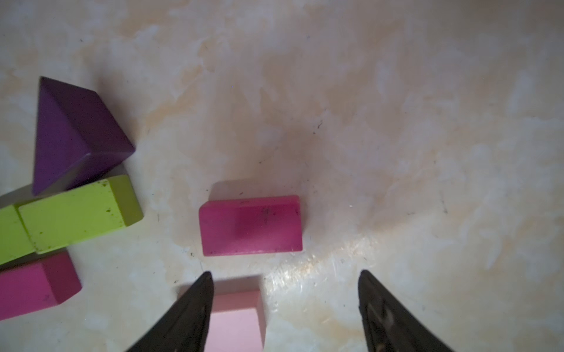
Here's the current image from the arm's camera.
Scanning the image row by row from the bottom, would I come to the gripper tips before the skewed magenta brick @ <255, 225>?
Yes
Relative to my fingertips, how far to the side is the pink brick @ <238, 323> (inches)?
1.2 inches left
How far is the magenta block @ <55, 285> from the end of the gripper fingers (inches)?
5.9 inches
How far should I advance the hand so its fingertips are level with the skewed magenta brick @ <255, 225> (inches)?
1.2 inches
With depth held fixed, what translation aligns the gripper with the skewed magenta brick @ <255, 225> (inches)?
0.7 inches left; 0.4 inches up
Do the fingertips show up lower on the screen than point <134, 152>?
Yes
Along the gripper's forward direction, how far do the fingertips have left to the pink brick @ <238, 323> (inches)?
0.3 inches
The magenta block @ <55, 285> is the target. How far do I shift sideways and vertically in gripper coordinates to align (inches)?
5.7 inches left; 1.1 inches down
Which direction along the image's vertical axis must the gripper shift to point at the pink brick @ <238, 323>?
Down
